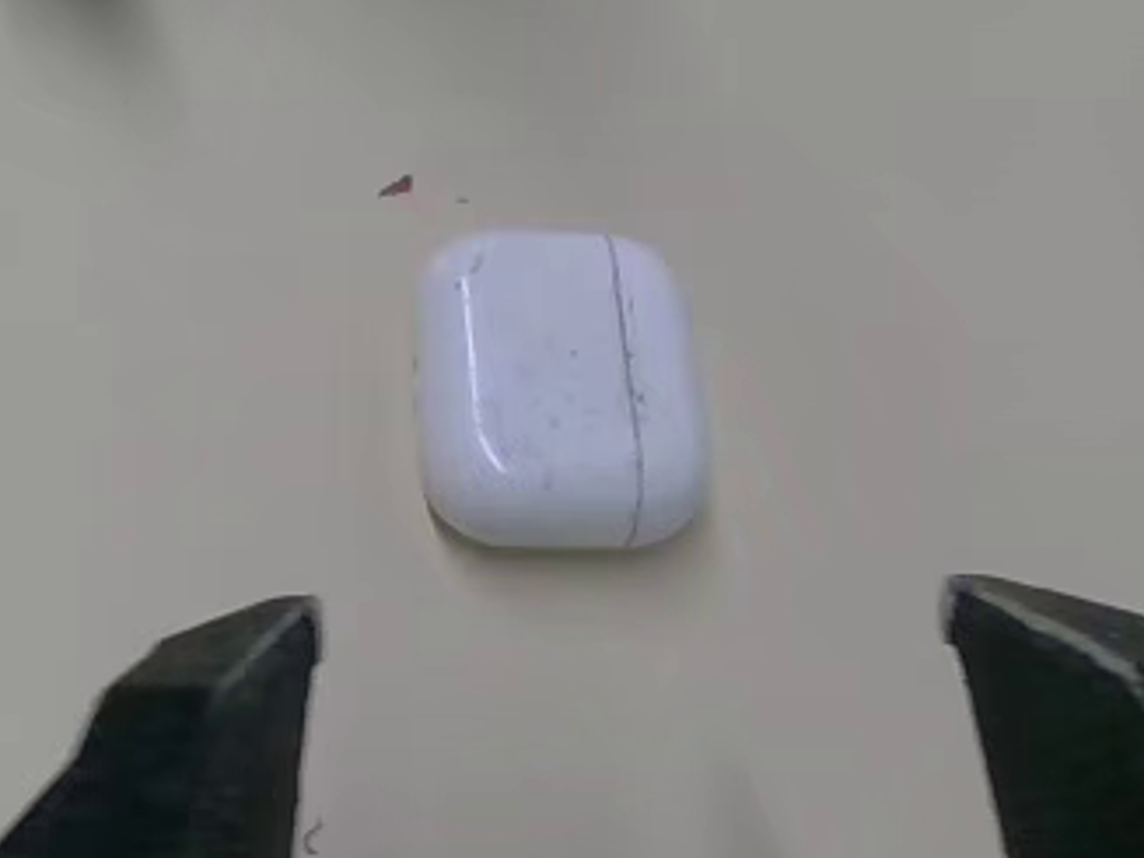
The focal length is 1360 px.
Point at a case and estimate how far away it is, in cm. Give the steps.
Pixel: (565, 383)
Endpoints: (561, 232), (561, 548)
Size in the image = 548 − 232 = 316 px
Physical size ≈ 5.2 cm
Depth = focal length × physical size / size in the image = 1360 × 5.2 / 316 = 22.4 cm
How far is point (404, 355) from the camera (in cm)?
21.6
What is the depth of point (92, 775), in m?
0.071
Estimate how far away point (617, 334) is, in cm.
21.4
